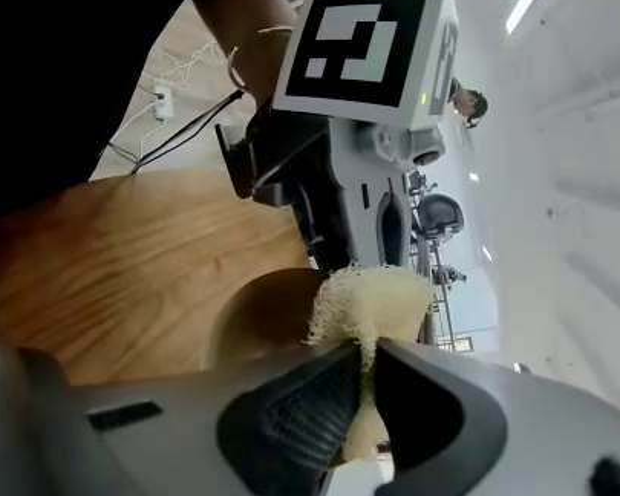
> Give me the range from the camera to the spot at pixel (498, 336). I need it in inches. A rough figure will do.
165 inches
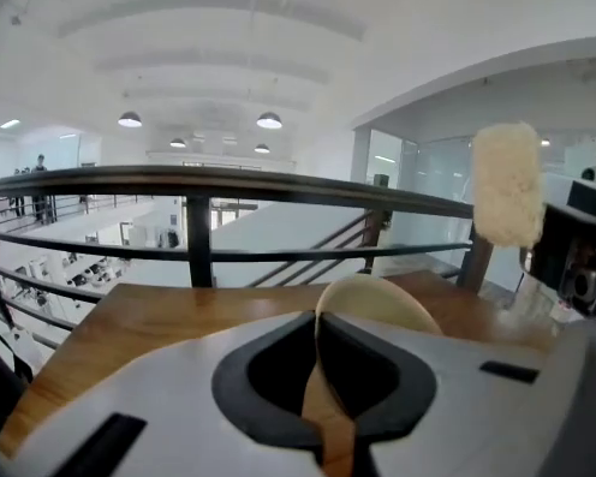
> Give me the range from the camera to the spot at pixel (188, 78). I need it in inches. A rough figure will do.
125 inches
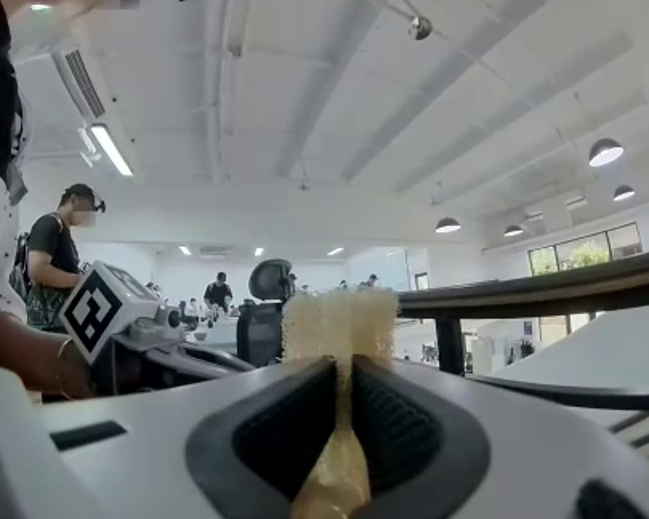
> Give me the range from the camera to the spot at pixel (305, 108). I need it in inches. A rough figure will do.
124 inches
